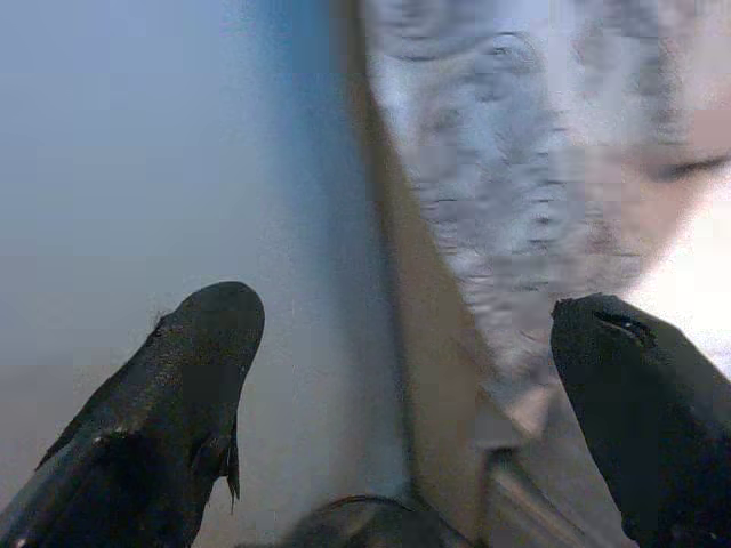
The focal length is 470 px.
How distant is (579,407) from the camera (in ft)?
0.295

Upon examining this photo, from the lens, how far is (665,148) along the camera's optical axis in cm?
31.6

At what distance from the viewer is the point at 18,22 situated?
0.220 m

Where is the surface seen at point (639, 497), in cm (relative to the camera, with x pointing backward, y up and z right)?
(-7.3, -3.4, 4.2)

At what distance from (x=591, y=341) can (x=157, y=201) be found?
279 millimetres

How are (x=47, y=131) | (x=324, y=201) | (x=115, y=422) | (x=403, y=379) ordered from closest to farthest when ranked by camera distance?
(x=115, y=422), (x=47, y=131), (x=324, y=201), (x=403, y=379)

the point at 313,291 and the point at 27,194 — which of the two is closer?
the point at 27,194

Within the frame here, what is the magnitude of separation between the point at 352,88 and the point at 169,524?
12.13 inches

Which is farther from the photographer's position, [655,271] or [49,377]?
[655,271]

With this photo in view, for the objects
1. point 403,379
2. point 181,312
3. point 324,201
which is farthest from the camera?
point 403,379

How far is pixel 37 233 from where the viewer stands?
266 millimetres

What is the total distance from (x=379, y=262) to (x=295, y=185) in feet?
0.382

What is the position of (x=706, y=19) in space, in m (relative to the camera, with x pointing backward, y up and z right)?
(-0.293, 0.161, 0.212)

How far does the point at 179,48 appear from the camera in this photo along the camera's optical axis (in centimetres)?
26.4

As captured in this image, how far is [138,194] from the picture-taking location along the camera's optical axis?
0.945ft

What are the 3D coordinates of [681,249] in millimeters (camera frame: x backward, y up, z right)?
(-355, 22, 239)

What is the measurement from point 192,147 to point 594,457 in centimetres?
28.1

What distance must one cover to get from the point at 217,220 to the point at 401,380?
1.023ft

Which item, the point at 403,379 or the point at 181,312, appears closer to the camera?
the point at 181,312

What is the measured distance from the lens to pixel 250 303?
0.319ft

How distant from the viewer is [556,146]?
1.055 ft

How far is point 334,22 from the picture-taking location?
0.988 ft
